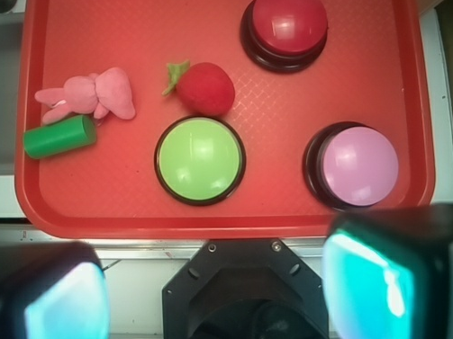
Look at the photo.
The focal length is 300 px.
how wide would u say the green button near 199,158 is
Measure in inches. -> About 3.2 in.
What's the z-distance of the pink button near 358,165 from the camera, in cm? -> About 26.0 cm.
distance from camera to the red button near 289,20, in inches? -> About 10.5 in.
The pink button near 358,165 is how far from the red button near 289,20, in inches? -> About 5.7 in.
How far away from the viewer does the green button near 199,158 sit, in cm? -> About 26.2 cm.
